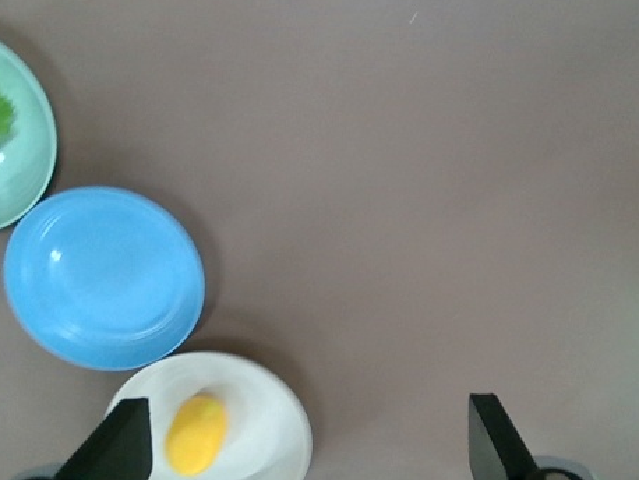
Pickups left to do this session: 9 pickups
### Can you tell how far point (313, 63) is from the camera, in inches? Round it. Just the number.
20

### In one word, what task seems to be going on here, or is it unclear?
Unclear

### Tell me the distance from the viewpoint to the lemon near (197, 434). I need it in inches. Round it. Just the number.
22

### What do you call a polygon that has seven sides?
A heptagon

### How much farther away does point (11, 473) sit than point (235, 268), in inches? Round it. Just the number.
4

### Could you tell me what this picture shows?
A gripper with two dark fingers is above a grey-brown surface, where a pale green dish holding something leafy, an empty blue plate and a white plate with a yellow lemon-like object sit along the left side.

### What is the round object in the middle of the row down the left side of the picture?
It is an empty blue plate.

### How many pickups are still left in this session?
There are 9 pickups left.

